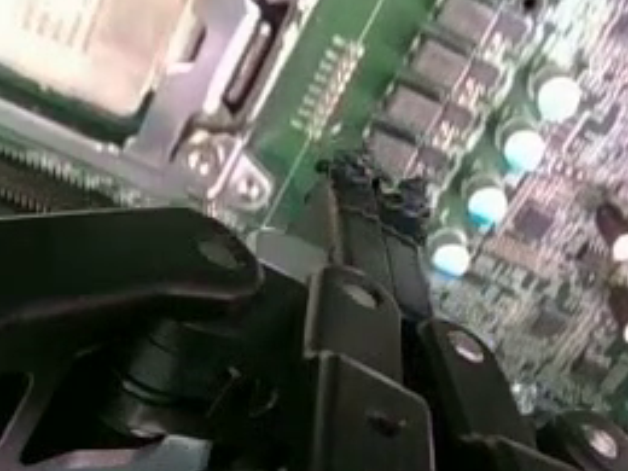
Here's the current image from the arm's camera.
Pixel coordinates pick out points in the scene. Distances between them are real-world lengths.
The point at [609, 100] to the point at [18, 327], how far? Reply in plain English.

The distance separating the point at [609, 100] and the point at [18, 327] is roughly 14.4 cm.

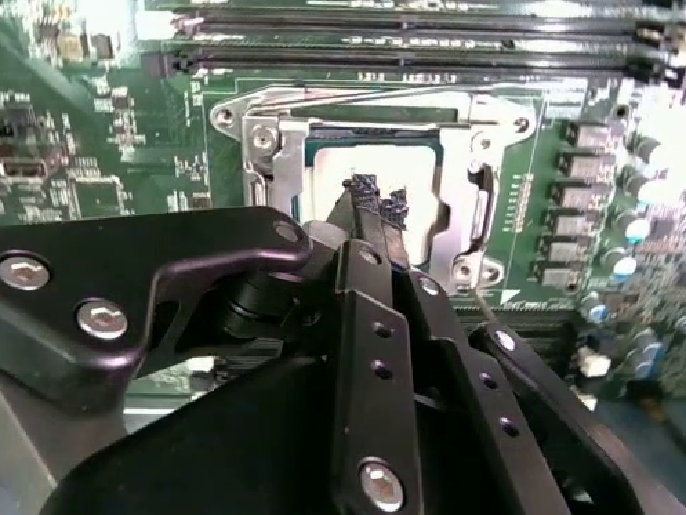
The point at [481, 95] to the point at [20, 199], how far? Reply in plain English.

The distance separating the point at [481, 95] and the point at [20, 199] is roughly 15.7 cm.

